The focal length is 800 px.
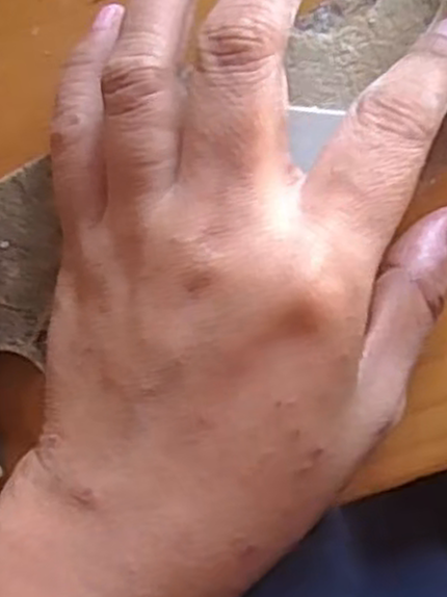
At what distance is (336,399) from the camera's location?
0.565 ft

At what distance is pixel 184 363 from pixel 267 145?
0.050 meters

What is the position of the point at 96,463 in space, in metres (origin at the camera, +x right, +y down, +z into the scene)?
(-0.028, 0.036, 0.178)

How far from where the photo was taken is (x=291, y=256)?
0.536ft

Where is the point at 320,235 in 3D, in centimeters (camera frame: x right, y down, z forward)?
(2.0, -1.3, 16.5)

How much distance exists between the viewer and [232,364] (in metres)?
0.167

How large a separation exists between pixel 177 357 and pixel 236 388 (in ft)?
0.046

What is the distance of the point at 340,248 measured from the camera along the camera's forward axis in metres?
0.165

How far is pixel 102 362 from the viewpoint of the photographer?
18.0 centimetres

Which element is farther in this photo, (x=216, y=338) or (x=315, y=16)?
(x=315, y=16)

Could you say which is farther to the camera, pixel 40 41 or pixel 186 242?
pixel 40 41

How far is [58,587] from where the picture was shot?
0.177 metres

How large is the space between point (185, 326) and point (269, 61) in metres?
0.058

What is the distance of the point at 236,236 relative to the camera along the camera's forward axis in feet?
0.546

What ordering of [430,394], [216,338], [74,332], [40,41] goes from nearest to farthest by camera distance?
[216,338]
[74,332]
[40,41]
[430,394]

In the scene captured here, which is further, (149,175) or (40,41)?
(40,41)

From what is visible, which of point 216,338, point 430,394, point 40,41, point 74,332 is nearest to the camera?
point 216,338

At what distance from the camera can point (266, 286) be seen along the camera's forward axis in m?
0.163

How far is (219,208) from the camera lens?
168 millimetres

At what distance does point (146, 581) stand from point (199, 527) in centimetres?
1.7

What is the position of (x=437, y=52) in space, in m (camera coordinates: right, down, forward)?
(0.050, -0.058, 0.191)

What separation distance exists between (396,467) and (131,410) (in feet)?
0.310

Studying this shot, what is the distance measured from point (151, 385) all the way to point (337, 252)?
4.8cm
